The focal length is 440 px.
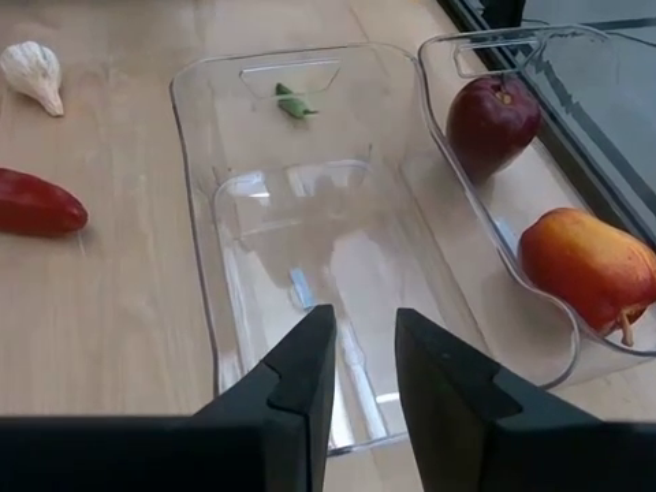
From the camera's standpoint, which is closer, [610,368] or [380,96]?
[610,368]

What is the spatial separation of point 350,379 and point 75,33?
0.460 m

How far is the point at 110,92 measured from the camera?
0.425 m

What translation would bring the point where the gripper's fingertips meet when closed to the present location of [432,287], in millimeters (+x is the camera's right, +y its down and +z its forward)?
(69, 12, 227)

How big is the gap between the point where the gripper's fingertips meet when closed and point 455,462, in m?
0.042

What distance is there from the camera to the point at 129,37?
474 millimetres

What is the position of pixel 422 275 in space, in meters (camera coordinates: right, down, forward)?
(0.073, 0.023, 0.342)

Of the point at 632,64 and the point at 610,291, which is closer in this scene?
the point at 610,291

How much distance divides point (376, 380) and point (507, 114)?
218 millimetres

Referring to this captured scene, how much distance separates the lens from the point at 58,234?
1.094 ft

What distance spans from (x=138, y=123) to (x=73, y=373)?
23.1 cm

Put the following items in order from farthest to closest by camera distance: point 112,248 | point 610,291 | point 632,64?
1. point 632,64
2. point 112,248
3. point 610,291

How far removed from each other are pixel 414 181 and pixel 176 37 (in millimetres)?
308

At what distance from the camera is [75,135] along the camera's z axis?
15.39 inches

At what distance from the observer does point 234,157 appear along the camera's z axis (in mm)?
392

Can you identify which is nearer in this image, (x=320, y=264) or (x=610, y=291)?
(x=610, y=291)

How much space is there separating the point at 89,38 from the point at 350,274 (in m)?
0.384

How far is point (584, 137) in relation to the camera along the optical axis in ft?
1.387

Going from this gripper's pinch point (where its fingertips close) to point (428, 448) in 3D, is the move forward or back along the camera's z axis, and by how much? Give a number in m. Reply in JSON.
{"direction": "back", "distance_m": 0.027}

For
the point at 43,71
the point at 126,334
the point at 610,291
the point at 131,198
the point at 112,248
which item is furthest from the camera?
the point at 43,71

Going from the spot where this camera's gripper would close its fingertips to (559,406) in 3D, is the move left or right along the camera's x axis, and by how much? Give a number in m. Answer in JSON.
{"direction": "right", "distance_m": 0.023}

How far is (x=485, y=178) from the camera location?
38.4cm

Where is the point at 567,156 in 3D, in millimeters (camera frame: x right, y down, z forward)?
(223, -83, 410)

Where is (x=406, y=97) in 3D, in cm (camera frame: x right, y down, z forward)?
(8.1, -15.3, 45.8)

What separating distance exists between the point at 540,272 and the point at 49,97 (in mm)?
432

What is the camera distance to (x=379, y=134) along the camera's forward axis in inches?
16.67

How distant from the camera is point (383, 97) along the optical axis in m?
0.455
